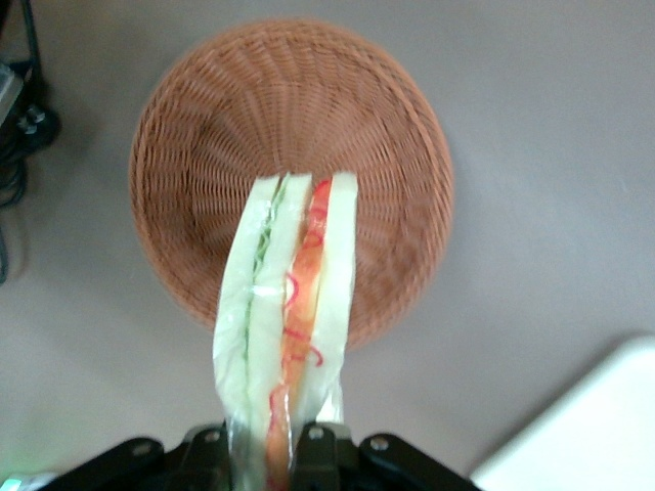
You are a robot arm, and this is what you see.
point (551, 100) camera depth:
13 inches
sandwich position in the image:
(289, 306)
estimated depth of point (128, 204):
17 inches
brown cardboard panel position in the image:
no brown cardboard panel in view
